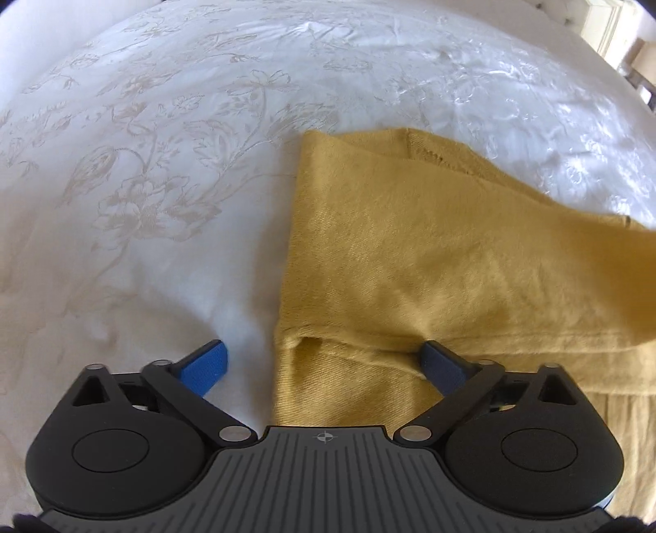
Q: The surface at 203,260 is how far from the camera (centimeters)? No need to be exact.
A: 15 cm.
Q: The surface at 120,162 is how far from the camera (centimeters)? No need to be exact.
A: 18 cm.
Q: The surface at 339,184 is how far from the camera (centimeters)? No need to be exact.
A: 17 cm.
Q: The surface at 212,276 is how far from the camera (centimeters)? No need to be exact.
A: 15 cm.
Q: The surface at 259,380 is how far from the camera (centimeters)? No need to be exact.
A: 13 cm.
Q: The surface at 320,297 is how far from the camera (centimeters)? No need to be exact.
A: 14 cm.
